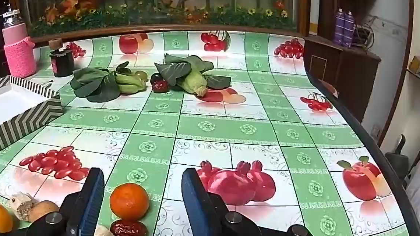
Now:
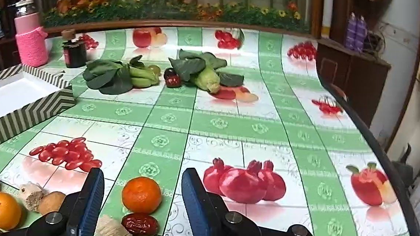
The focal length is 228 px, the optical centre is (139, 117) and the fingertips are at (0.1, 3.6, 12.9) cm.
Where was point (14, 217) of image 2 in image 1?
[6, 226]
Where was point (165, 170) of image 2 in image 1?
[153, 175]
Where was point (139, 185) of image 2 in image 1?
[127, 191]
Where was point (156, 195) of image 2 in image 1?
[144, 201]
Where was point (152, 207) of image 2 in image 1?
[140, 213]
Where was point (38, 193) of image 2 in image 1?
[28, 202]
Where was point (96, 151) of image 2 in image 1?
[85, 159]
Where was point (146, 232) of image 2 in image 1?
out of view
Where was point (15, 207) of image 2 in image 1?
[7, 216]
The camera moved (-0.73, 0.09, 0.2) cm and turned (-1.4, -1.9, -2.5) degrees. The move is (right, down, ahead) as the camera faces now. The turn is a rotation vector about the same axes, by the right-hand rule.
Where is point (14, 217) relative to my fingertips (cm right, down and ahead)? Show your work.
In image 1: (6, 226)
Lens distortion: too large to triangulate
Estimated depth ≈ 15.9 cm
Right of the camera ≈ -10.7 cm
Down from the camera ≈ 8.6 cm
From the fingertips = (right, down, depth) - fingertips = (-10.7, 8.6, 15.9) - (0.1, 3.6, 12.9) = (-10.8, 5.0, 3.0) cm
Would closing now pinch that exact spot? no
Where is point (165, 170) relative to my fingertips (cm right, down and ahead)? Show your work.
In image 1: (153, 175)
Lens distortion: small
With the camera's turn undone = (153, 175) rotated by (1.4, 1.9, 2.5) degrees = (158, 170)
Disparity in x = 158 - 165 = -7 px, too small to triangulate
Estimated depth ≈ 22.9 cm
Right of the camera = (x - centre x) × depth / focal length = (165 - 139) × 22.9 / 228 = 2.6 cm
Down from the camera = (y - centre y) × depth / focal length = (170 - 117) × 22.9 / 228 = 5.3 cm
From the fingertips = (right, down, depth) - fingertips = (2.6, 5.3, 22.9) - (0.1, 3.6, 12.9) = (2.5, 1.7, 10.0) cm
Would closing now pinch that exact spot? no
